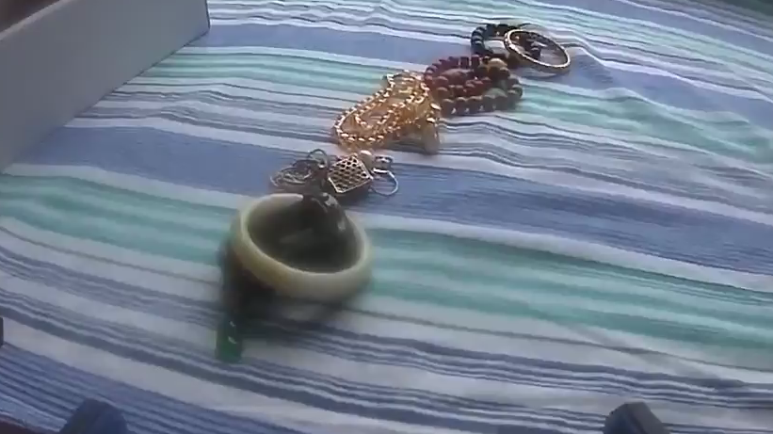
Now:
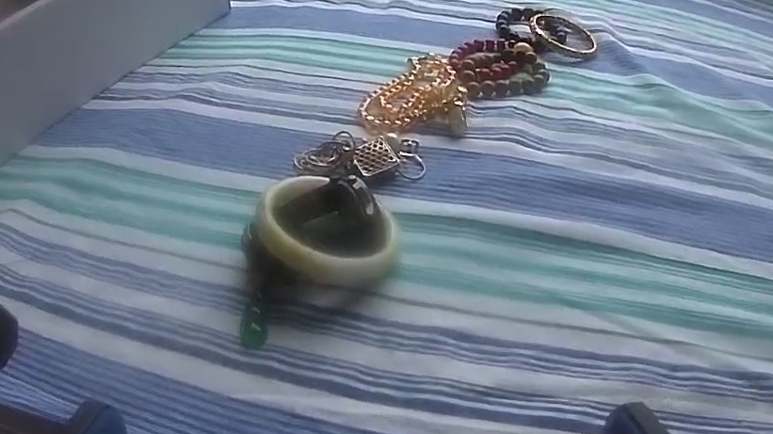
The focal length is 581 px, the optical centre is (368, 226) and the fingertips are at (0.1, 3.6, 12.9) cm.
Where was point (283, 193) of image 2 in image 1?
[259, 210]
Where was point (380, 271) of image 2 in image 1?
[354, 286]
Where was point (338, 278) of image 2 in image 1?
[313, 292]
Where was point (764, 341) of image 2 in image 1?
[733, 349]
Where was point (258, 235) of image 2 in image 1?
[234, 251]
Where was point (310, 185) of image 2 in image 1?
[285, 203]
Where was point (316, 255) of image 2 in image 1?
[291, 271]
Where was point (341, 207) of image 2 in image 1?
[315, 224]
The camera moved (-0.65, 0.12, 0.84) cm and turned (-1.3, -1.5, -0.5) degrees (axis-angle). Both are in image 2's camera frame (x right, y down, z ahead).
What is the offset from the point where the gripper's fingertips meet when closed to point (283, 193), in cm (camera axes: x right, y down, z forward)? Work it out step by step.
Same point in image 1: (259, 210)
Lens distortion: small
Corrected for the turn = (259, 210) rotated by (1.3, 1.5, 0.5) degrees = (275, 196)
Shift in x = 275 − 283 = -8 px, too small to triangulate
Depth by eye ≈ 30.6 cm
Right of the camera = (x − centre x) × depth / focal length = (283 − 368) × 30.6 / 581 = -4.5 cm
Down from the camera = (y − centre y) × depth / focal length = (193 − 226) × 30.6 / 581 = -1.7 cm
From the fingertips = (right, down, depth) − fingertips = (-4.5, -1.7, 30.6) − (0.1, 3.6, 12.9) = (-4.6, -5.3, 17.7) cm
Is that point where the fingertips would close? no
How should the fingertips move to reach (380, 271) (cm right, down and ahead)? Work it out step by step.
Same point in image 1: (354, 286)
Lens distortion: too large to triangulate
Depth by eye ≈ 28.9 cm
Right of the camera = (x − centre x) × depth / focal length = (380 − 368) × 28.9 / 581 = 0.6 cm
Down from the camera = (y − centre y) × depth / focal length = (271 − 226) × 28.9 / 581 = 2.2 cm
From the fingertips = (right, down, depth) − fingertips = (0.6, 2.2, 28.9) − (0.1, 3.6, 12.9) = (0.5, -1.4, 16.0) cm
Is that point where the fingertips would close? no
